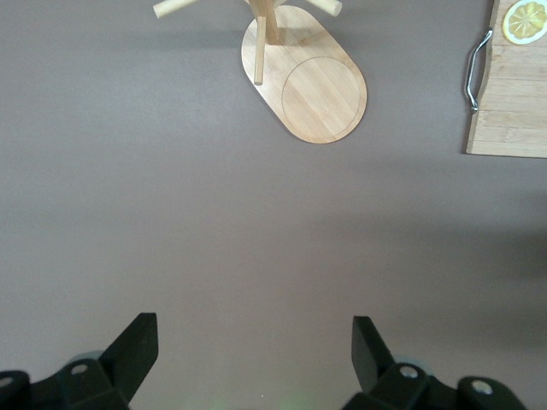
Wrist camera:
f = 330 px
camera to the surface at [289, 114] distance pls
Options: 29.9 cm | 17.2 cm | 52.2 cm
52.2 cm

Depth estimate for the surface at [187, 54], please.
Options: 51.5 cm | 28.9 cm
51.5 cm

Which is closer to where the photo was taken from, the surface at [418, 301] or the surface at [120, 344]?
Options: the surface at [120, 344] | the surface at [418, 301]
the surface at [120, 344]

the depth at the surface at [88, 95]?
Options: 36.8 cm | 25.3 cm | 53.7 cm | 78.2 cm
53.7 cm

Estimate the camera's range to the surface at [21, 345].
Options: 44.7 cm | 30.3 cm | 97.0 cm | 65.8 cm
65.8 cm

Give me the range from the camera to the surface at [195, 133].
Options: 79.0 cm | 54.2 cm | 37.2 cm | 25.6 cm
54.2 cm

